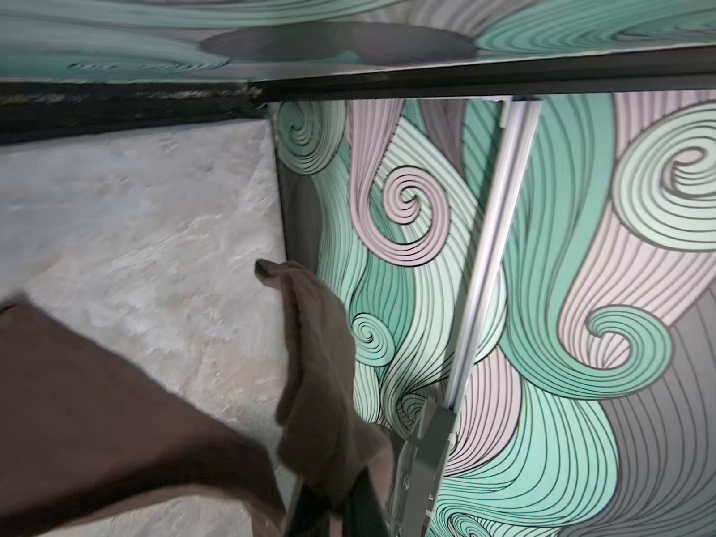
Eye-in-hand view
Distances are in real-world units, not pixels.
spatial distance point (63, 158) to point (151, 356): 26.4 cm.
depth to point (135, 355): 39.7 cm.
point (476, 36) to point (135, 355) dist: 51.1 cm.
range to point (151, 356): 41.7 cm.
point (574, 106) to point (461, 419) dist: 50.9 cm.
